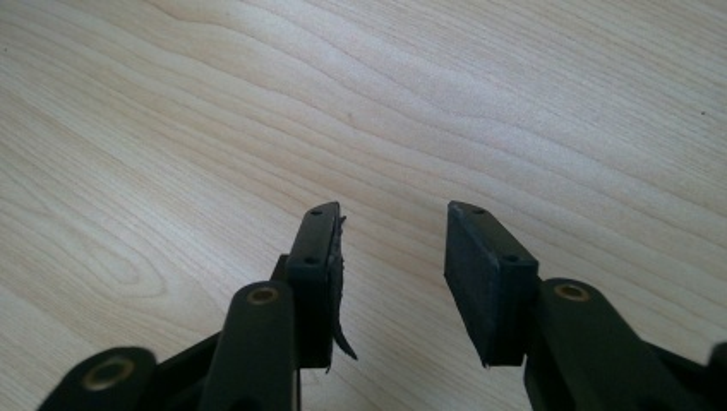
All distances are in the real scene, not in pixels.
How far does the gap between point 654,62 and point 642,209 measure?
57 millimetres

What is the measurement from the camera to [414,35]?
15.4cm

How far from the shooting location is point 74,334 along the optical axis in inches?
6.33

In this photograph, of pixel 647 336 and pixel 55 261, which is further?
pixel 55 261

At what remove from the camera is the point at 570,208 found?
5.50 inches

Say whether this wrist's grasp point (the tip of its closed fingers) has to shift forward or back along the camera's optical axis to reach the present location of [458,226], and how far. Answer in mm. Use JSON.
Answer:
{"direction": "back", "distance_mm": 21}

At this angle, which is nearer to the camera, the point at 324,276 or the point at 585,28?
the point at 324,276

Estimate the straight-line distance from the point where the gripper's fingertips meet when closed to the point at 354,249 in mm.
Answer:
40

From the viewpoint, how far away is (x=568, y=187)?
0.140m

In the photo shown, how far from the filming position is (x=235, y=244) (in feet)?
0.510

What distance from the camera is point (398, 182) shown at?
149 mm

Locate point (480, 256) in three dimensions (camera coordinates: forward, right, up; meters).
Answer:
(0.077, 0.024, -0.011)

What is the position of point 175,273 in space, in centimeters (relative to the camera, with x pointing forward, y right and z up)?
(15.8, -7.9, -2.9)

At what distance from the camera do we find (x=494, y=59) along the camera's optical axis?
14.9 cm

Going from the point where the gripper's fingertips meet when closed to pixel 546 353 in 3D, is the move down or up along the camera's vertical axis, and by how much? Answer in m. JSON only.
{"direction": "down", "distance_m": 0.018}

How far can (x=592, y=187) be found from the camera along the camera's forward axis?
0.139m

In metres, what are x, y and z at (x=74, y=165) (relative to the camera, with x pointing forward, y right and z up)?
(0.169, -0.132, 0.018)

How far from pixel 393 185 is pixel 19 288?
0.569ft

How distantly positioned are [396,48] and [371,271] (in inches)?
3.63

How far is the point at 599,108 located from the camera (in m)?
0.142

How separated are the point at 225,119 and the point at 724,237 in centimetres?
19.7

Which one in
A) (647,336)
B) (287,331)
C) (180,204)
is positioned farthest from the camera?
(180,204)

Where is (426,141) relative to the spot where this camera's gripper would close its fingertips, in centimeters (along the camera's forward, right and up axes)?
(3.7, 1.6, 3.2)

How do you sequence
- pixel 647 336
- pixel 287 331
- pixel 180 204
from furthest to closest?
pixel 180 204, pixel 647 336, pixel 287 331

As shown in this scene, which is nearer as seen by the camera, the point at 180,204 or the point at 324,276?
the point at 324,276

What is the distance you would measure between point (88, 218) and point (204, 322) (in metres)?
0.073

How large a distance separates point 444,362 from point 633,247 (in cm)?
8.1
